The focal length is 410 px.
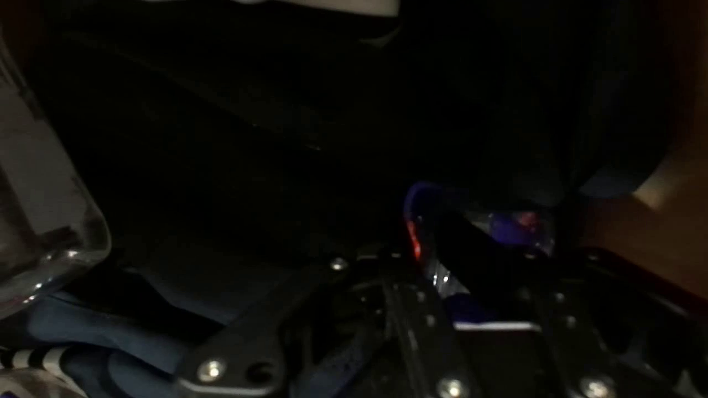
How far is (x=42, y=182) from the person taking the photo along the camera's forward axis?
6.24 inches

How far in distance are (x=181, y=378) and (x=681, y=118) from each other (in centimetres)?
15.3

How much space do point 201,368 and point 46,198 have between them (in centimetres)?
12.3

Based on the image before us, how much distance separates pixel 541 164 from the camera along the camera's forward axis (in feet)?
0.459

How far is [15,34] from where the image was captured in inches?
6.57

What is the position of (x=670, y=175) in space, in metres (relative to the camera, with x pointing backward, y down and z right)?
(-0.128, -0.008, 0.099)

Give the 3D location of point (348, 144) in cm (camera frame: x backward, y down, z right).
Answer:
(-15.9, -2.2, -0.3)

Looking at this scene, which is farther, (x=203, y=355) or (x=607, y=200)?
(x=607, y=200)

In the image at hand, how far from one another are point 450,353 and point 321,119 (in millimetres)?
103

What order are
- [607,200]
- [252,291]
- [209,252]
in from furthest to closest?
1. [209,252]
2. [607,200]
3. [252,291]

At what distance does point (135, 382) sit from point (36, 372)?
2.21 inches

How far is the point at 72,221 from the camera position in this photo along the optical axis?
164 mm

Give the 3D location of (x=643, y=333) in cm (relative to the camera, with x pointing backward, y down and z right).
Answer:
(-11.6, 3.8, 8.1)

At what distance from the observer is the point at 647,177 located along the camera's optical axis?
131mm

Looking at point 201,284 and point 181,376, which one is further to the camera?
point 201,284

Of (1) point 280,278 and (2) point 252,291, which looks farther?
(1) point 280,278

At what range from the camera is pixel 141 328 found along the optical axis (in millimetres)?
180

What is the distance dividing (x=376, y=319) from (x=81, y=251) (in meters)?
0.136

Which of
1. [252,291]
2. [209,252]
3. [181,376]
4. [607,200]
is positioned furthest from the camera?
[209,252]

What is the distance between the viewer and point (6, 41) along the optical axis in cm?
16.3

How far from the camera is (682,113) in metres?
0.123

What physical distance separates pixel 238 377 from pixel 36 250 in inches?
4.73

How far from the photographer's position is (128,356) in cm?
18.3
